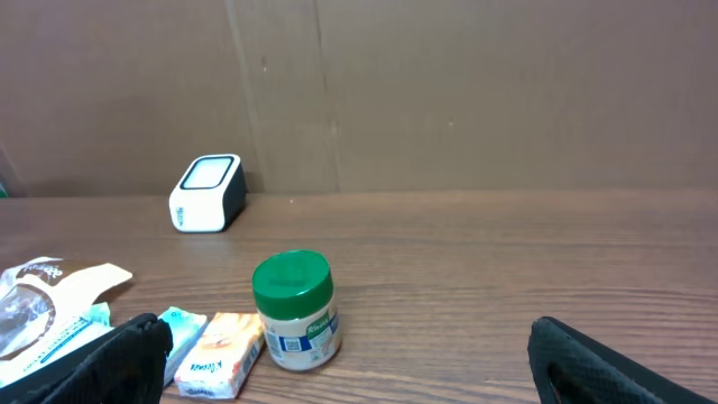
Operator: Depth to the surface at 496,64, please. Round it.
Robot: Looks like 53 centimeters.
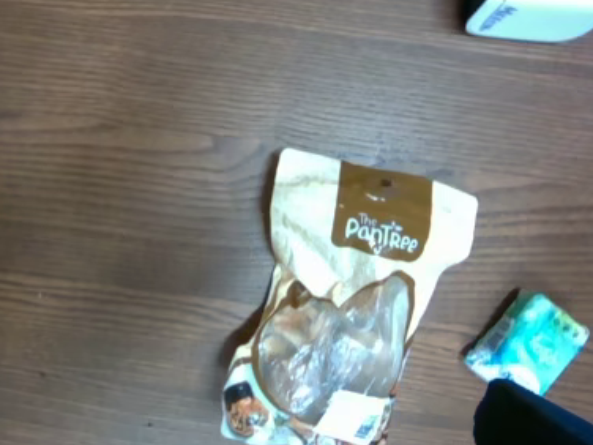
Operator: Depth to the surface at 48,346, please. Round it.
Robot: Looks like 37 centimeters.
